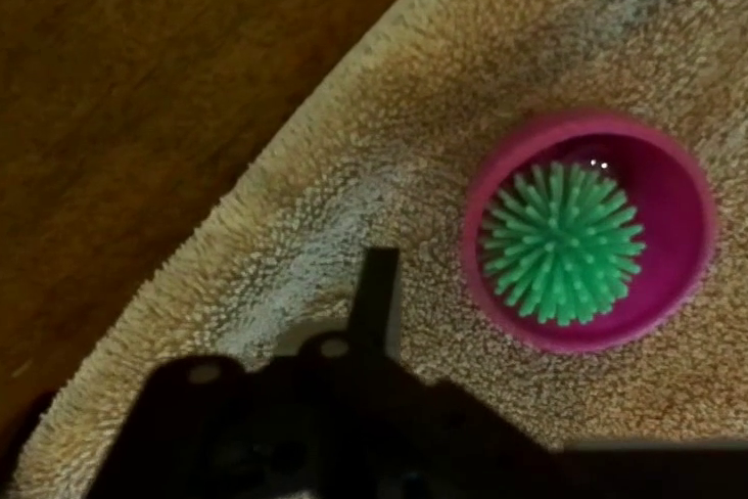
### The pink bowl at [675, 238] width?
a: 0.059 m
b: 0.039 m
a

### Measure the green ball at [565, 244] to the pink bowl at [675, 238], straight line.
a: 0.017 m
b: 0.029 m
b

